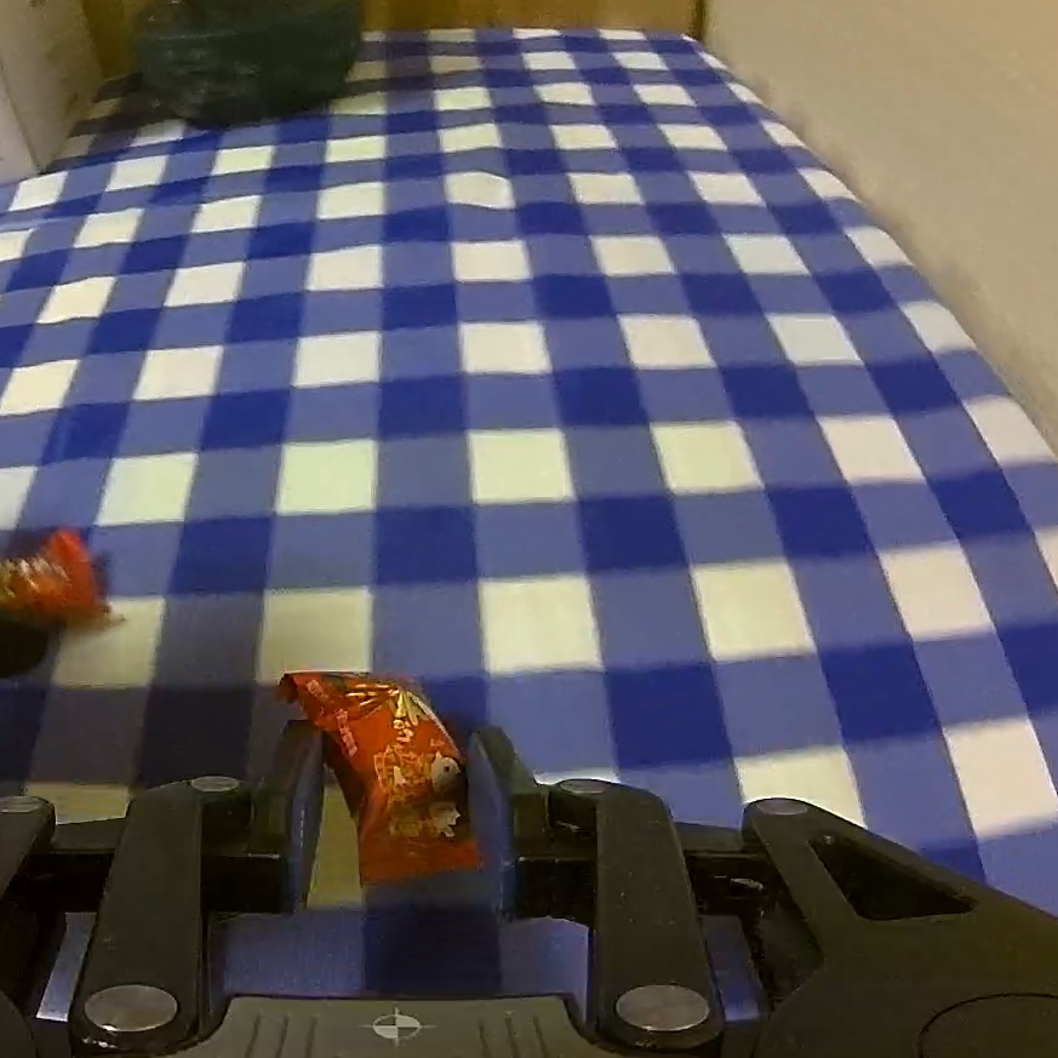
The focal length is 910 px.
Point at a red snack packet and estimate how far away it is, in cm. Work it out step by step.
Pixel: (394, 754)
Edge pixels: (343, 787), (451, 740)
Size in pixels = √((451 - 343)² + (787 - 740)²) = 118 px
Physical size ≈ 1.9 cm
Distance from the camera = focal length × physical size / size in pixels = 910 × 1.9 / 118 = 14.7 cm
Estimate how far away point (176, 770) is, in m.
0.203
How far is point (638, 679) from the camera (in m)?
0.209
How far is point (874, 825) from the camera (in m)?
0.175
